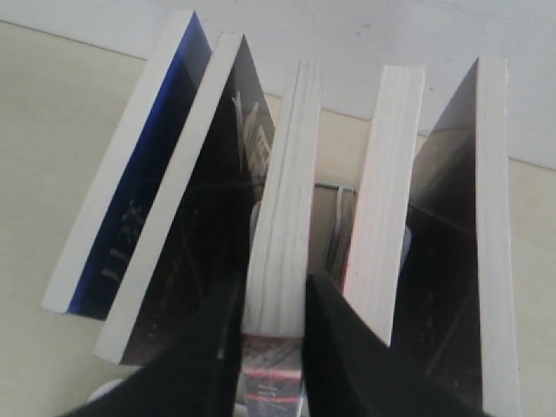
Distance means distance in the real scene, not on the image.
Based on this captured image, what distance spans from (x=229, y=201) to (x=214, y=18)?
212 mm

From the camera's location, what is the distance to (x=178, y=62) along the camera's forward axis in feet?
0.633

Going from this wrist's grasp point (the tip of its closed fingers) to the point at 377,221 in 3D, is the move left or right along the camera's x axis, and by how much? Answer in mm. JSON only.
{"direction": "right", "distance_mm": 37}

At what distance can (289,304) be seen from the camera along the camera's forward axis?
97 millimetres

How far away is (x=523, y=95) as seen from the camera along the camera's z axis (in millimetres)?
313

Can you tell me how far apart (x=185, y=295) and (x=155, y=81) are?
9.2cm

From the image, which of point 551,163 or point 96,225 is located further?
point 551,163

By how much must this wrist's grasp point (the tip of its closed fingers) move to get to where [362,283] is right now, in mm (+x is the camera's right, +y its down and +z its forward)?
(29, -1, 23)

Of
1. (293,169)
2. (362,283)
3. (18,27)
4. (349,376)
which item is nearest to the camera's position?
(349,376)

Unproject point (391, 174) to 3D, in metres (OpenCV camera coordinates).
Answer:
(0.043, -0.007, 0.161)

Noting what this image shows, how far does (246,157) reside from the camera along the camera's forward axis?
222 millimetres

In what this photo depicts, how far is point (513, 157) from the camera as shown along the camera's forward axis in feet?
1.254

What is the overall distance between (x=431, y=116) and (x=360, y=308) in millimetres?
275

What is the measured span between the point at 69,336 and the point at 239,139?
0.827 ft

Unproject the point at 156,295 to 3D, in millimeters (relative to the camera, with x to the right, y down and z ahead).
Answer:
(-43, 38, 156)

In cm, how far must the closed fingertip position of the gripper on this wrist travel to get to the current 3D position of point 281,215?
2.7

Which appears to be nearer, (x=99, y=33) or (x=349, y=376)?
(x=349, y=376)

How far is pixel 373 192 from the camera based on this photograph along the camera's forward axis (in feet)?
0.519

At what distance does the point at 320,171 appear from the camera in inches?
15.23

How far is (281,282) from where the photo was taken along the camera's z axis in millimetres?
103

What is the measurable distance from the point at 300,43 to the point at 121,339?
27.3 centimetres

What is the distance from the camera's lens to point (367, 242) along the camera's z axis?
0.491 ft

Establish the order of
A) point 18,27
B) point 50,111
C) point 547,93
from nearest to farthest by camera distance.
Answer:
point 547,93 < point 50,111 < point 18,27

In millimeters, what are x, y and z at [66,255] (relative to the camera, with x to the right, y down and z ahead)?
(-76, 23, 156)

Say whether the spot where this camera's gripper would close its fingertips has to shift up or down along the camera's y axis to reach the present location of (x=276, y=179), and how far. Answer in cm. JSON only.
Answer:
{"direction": "up", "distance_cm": 3.5}

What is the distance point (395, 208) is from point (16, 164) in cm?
39.6

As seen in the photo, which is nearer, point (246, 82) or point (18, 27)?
point (246, 82)
